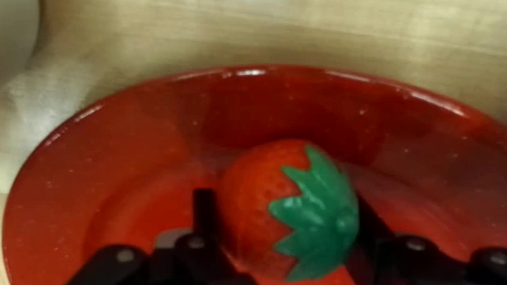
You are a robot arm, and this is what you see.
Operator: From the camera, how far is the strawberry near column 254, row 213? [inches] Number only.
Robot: 5.1
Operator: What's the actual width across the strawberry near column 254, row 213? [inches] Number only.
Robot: 1.6
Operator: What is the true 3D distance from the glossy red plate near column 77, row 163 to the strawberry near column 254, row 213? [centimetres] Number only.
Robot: 7.3
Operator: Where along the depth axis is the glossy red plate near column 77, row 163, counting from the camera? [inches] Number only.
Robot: 6.6
